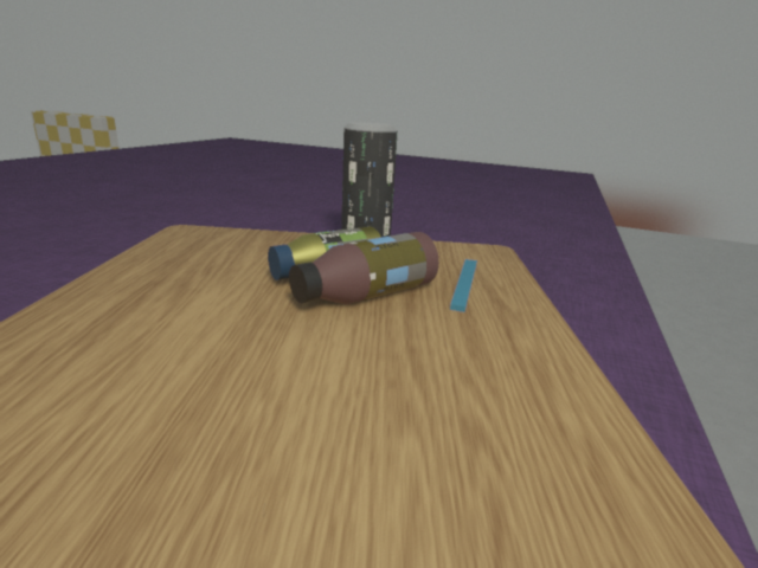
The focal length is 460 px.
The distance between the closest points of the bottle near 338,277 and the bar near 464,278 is 2.1 centimeters.
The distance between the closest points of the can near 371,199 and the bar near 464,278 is 8.0 centimeters.
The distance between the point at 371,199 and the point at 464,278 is 12.0 centimeters.
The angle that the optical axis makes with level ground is 22 deg.
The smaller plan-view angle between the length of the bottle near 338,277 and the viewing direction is 52 deg.
